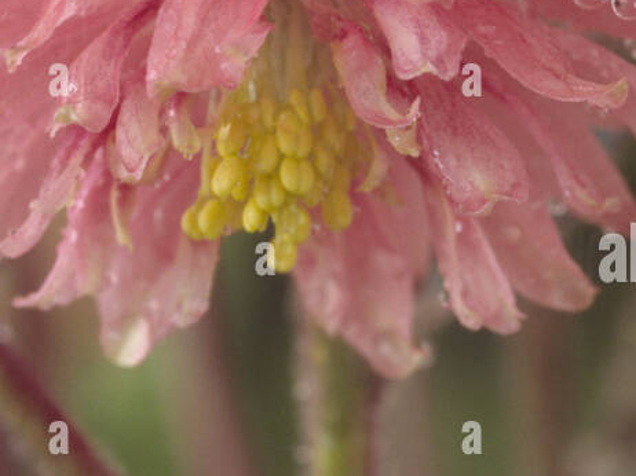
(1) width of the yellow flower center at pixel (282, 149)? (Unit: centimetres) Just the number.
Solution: 0.8
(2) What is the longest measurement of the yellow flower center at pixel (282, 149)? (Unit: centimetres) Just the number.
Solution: 1.2
